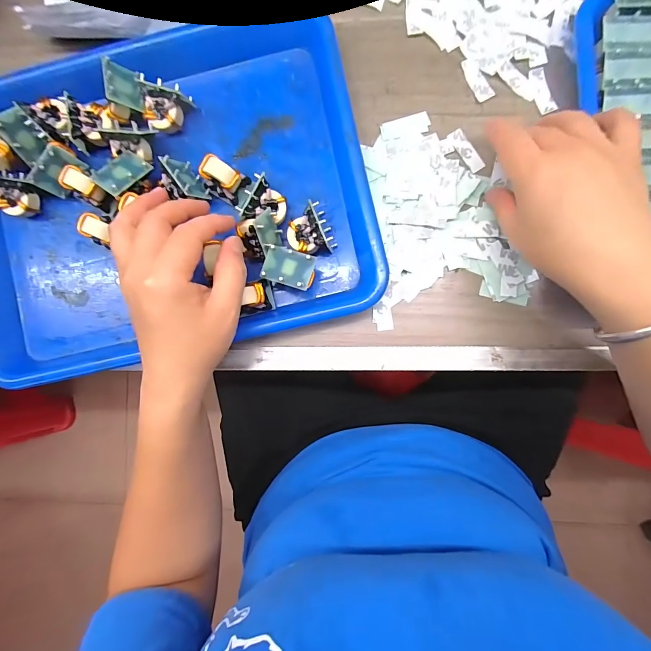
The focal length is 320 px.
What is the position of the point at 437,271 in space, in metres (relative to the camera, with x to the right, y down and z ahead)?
(0.092, -0.044, 0.266)

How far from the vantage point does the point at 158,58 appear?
0.267 meters

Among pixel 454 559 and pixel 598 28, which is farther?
pixel 598 28

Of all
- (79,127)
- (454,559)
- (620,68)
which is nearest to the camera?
(454,559)

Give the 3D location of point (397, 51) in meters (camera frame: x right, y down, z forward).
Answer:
(0.061, -0.232, 0.274)

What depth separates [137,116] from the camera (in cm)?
26.7

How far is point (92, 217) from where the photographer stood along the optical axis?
25.2cm

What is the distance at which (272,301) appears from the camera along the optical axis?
0.266 m

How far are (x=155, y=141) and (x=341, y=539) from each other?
0.362 m

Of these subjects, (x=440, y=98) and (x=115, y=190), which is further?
(x=440, y=98)

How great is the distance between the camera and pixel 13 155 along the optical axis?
258 millimetres

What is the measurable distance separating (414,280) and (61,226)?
1.015 feet

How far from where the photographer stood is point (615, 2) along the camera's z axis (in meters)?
0.230

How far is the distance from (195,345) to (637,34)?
377 millimetres

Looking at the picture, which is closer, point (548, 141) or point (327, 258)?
point (548, 141)

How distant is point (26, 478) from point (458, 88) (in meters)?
2.105

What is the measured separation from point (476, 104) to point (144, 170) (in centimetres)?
27.4

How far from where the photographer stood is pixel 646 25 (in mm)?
230

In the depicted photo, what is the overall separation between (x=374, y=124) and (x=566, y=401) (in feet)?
1.225

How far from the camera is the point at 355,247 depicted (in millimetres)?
268

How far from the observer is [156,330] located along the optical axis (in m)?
0.199

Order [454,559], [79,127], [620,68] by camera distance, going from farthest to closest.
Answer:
[79,127]
[620,68]
[454,559]

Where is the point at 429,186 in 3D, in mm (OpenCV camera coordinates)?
(84, -113, 262)
